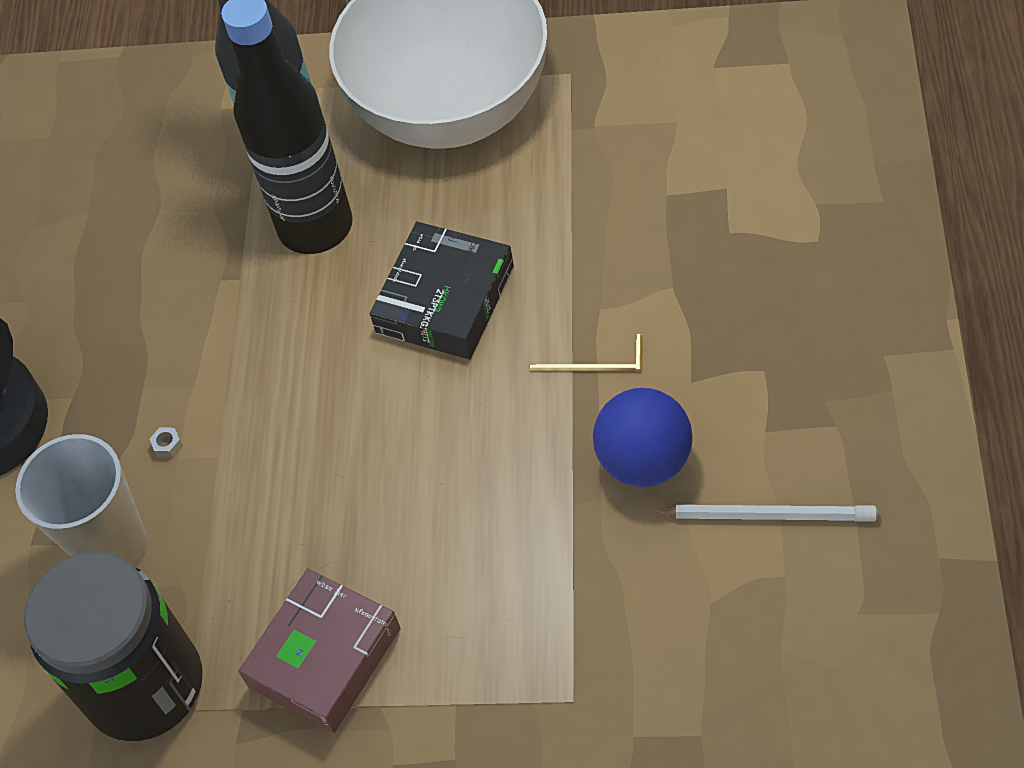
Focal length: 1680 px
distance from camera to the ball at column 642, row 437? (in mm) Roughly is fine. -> Around 1098 mm
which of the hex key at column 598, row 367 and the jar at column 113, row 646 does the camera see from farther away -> The hex key
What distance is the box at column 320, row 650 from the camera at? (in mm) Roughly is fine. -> Around 1077 mm
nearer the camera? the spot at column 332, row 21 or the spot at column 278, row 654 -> The spot at column 278, row 654
